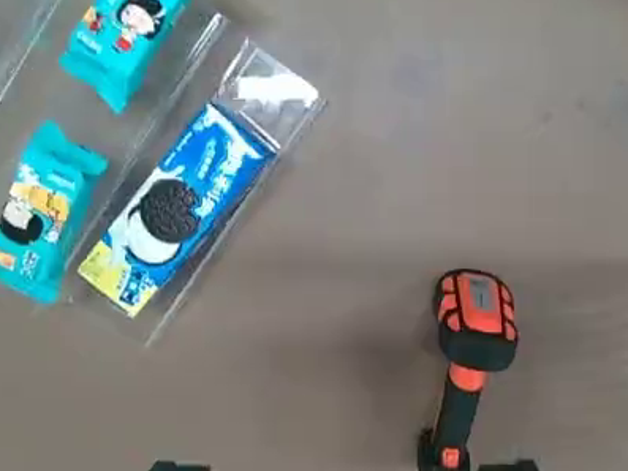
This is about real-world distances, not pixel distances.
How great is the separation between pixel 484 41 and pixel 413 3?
0.233 ft

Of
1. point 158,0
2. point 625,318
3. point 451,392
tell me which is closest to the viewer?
point 158,0

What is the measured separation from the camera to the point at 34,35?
0.579 metres

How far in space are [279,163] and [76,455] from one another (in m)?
0.365

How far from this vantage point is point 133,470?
636mm

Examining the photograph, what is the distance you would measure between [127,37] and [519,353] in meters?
0.437

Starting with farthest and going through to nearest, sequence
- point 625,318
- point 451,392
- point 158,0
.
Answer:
point 625,318
point 451,392
point 158,0

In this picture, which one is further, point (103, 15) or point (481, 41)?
point (481, 41)

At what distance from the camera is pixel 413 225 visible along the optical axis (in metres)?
0.574

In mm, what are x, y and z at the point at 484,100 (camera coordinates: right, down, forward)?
(156, -123, 552)

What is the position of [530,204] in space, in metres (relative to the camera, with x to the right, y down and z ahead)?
(0.204, -0.029, 0.561)

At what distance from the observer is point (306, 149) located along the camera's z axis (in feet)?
1.879

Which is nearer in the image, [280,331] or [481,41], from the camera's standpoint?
[481,41]

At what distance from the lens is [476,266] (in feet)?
1.884

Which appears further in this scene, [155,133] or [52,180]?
[155,133]

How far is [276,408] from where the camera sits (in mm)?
614

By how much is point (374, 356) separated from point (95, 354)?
27.3 cm

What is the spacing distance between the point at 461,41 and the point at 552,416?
0.377 m

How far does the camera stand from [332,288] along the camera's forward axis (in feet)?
1.934

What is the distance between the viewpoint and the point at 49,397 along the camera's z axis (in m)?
0.630

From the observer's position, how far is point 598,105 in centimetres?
54.3

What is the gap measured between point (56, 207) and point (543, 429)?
48.9 cm

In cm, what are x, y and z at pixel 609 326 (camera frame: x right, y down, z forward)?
(29.2, 8.9, 57.1)
